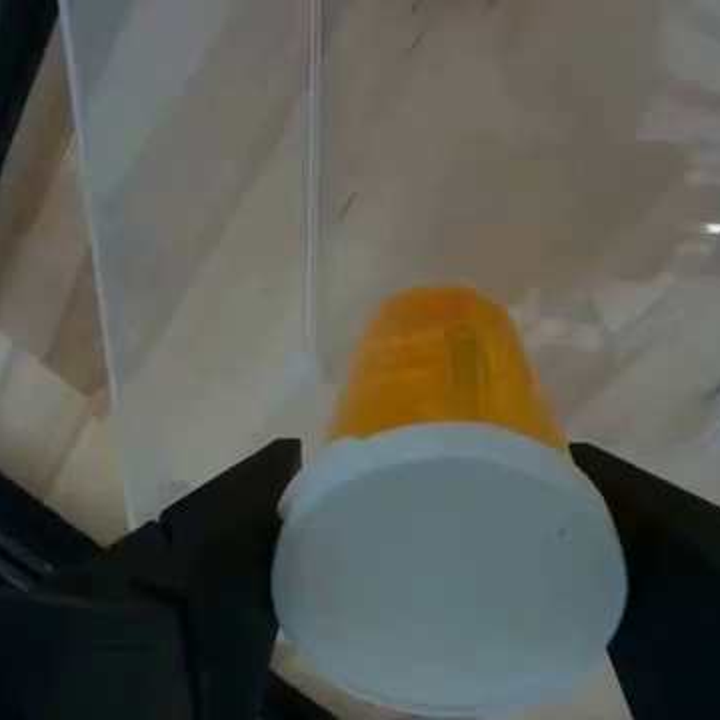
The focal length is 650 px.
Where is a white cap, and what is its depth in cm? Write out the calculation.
Position in the image: (453, 587)
Endpoints: (275, 569), (623, 569)
Apparent size = 623 - 275 = 348 px
True size: about 3.9 cm
Depth = focal length * true size / apparent size = 650 * 3.9 / 348 = 7.3 cm
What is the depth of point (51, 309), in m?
0.21
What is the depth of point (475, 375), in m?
0.09
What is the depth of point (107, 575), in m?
0.06
